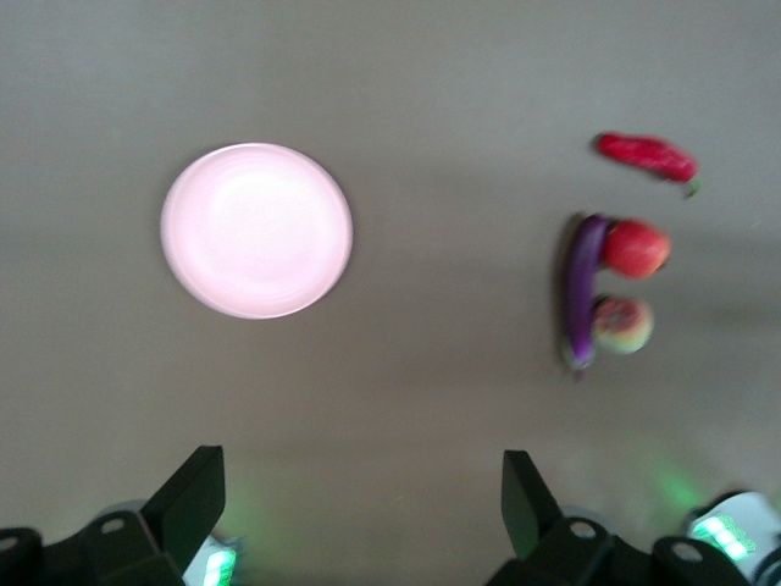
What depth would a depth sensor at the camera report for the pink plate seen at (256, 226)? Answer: 21.2 inches
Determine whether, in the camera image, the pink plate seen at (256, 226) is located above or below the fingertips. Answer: above
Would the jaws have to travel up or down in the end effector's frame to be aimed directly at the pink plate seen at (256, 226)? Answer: up
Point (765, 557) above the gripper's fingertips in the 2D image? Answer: no
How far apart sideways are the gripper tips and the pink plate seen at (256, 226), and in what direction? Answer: 5.8 inches left
